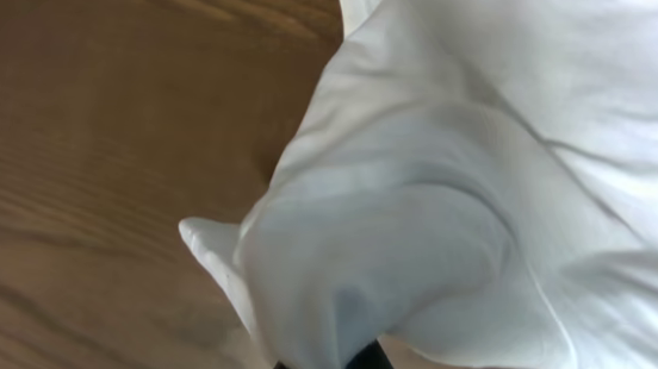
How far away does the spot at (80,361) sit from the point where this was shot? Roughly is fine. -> It's 26 centimetres away.
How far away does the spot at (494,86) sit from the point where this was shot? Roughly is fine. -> It's 26 centimetres away.
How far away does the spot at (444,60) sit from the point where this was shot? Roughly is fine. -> It's 26 centimetres away.
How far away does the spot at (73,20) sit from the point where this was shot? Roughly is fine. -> It's 30 centimetres away.
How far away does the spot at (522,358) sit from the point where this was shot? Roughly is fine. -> It's 22 centimetres away.
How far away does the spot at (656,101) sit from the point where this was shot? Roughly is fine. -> It's 25 centimetres away.
